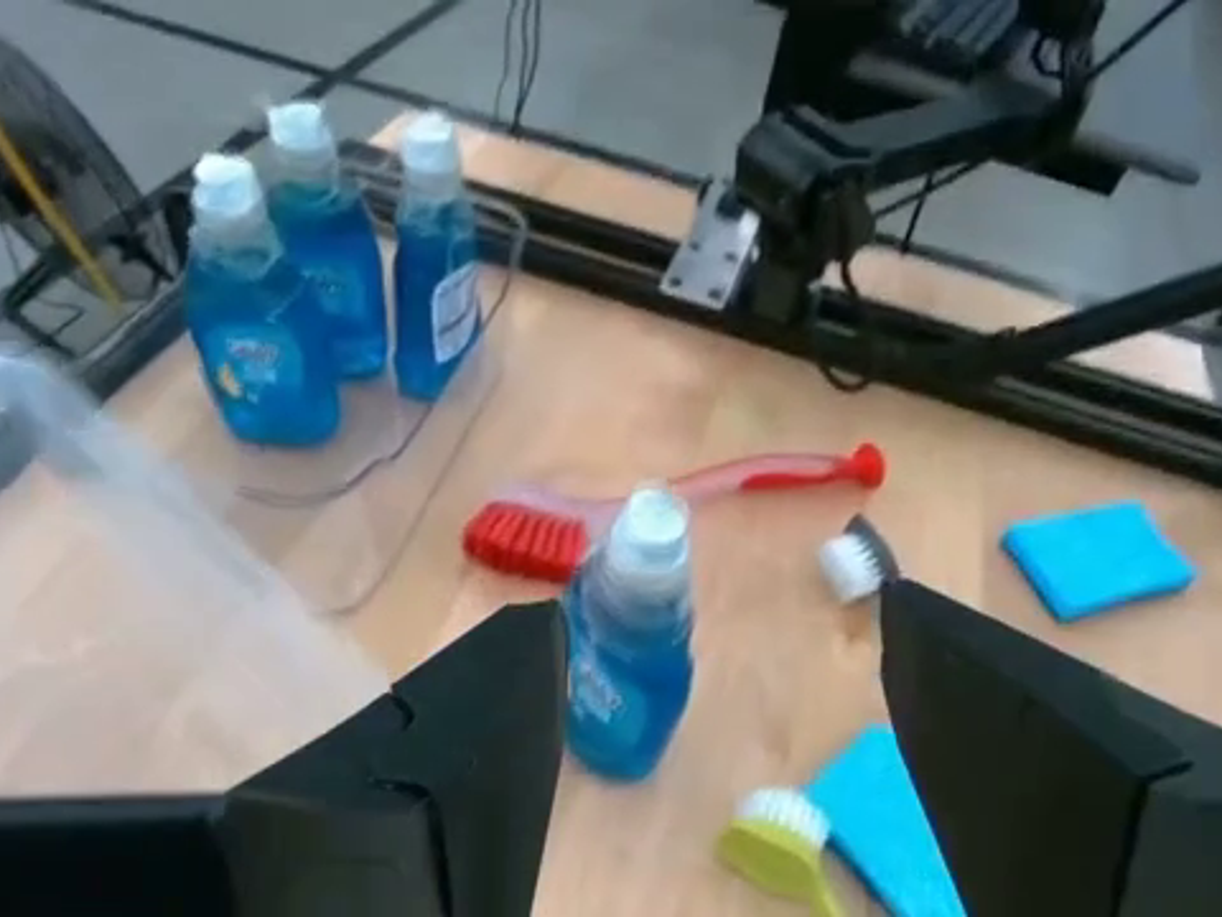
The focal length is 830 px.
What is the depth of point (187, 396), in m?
0.505
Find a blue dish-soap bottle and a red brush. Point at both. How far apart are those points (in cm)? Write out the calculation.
Blue dish-soap bottle: at (436, 314), depth ≈ 48.3 cm
Red brush: at (533, 531), depth ≈ 44.2 cm
Offset in the image plane ≈ 13.8 cm
Depth offset = 48.3 − 44.2 = 4.1 cm
Total distance = √(offset in the image plane² + depth offset²) = √(13.8² + 4.1²) = 14.4 cm
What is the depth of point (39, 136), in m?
1.284
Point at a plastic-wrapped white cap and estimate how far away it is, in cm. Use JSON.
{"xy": [431, 156], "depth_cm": 42.6}
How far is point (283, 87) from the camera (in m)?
2.529
